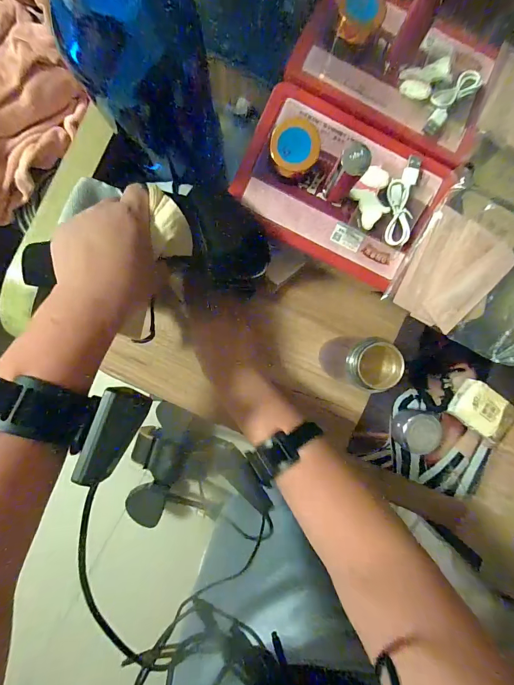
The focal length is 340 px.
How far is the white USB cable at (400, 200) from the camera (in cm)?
32.4
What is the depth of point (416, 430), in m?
0.422
